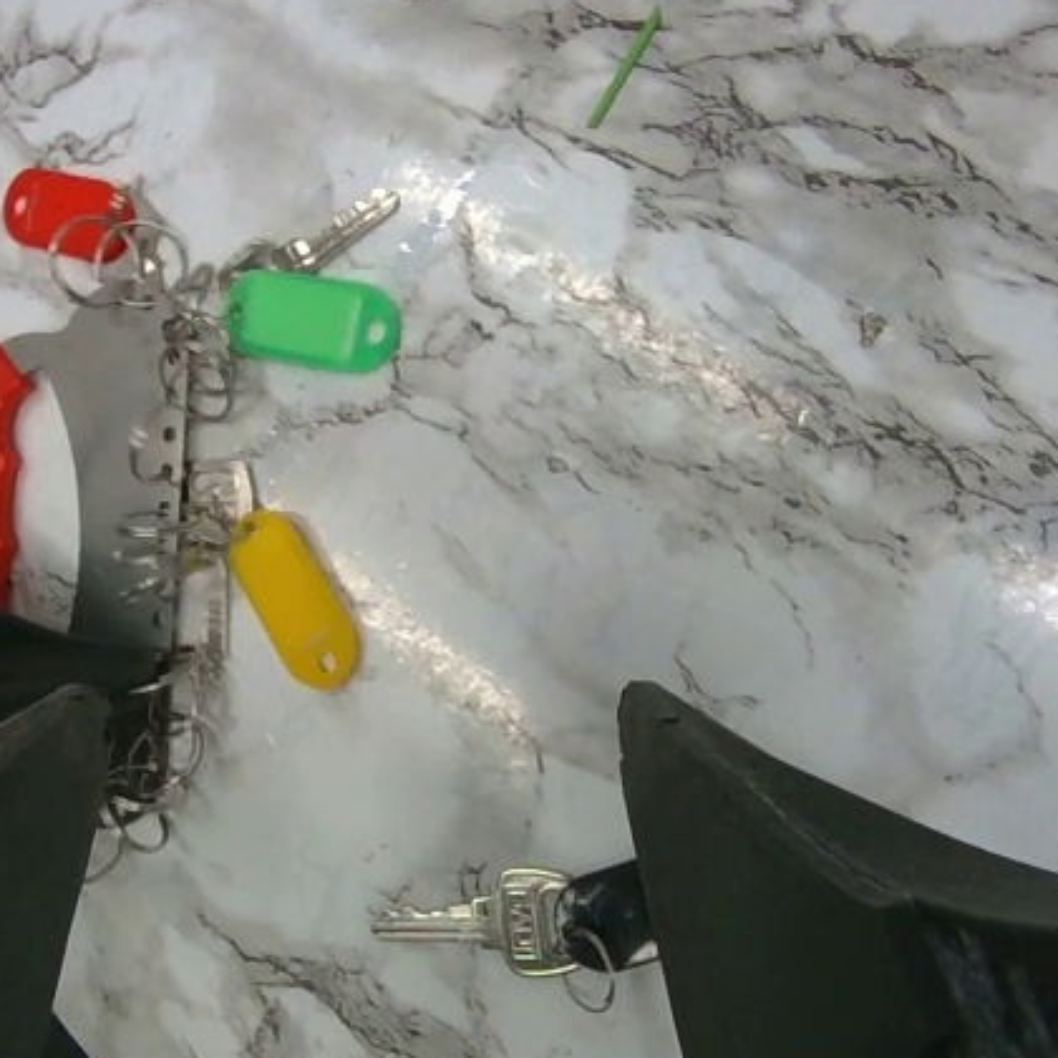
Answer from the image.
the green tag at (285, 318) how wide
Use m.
around 0.021 m
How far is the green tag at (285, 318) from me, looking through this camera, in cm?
around 24.6 cm
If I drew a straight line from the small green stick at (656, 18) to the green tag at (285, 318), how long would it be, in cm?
around 10.8 cm
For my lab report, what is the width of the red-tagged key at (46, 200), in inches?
around 0.8 in
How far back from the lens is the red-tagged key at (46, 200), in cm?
around 28.1 cm
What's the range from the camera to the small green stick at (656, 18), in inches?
around 8.5 in
